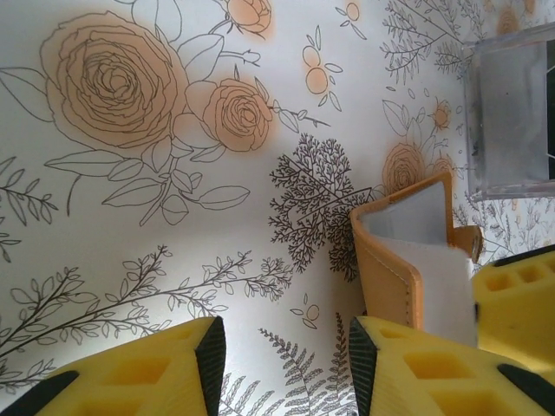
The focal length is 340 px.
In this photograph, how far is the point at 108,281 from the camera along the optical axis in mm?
102

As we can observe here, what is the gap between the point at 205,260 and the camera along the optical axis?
0.120 metres

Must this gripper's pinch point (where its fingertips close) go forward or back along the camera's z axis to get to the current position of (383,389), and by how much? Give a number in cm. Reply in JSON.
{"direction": "back", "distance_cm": 2.8}

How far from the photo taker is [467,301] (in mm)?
119

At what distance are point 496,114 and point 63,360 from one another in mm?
260

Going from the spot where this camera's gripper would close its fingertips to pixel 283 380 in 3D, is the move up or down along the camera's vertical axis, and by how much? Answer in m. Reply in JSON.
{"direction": "down", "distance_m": 0.040}

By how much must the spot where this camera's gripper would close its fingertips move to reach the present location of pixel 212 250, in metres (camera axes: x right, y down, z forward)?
(-0.026, -0.019, 0.028)

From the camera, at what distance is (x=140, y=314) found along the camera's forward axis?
0.353 ft

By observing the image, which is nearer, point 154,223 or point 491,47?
point 154,223

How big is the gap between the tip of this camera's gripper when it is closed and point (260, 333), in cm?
4.6

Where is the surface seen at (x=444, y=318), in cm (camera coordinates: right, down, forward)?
(5.5, 3.7, 11.3)

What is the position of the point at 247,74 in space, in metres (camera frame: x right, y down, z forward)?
(-0.012, -0.050, 0.126)

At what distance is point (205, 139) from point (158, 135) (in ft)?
0.054

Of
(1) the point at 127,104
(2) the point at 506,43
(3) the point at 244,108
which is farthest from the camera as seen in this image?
(2) the point at 506,43

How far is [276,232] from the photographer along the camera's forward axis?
137mm

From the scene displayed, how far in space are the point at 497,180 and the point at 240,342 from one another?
0.202 metres

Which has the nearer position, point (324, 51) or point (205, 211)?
point (205, 211)

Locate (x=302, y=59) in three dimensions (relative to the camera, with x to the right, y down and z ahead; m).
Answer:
(0.009, -0.062, 0.141)

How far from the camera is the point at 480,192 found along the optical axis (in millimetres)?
238

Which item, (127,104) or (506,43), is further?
(506,43)

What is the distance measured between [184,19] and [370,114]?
9.7 centimetres

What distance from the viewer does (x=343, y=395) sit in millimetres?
168

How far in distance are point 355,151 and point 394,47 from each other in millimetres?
64

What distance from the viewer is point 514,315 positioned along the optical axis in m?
0.132

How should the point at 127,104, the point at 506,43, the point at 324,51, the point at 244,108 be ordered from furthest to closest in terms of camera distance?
1. the point at 506,43
2. the point at 324,51
3. the point at 244,108
4. the point at 127,104

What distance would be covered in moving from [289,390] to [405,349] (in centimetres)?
9.4

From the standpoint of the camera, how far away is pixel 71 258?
0.095 m
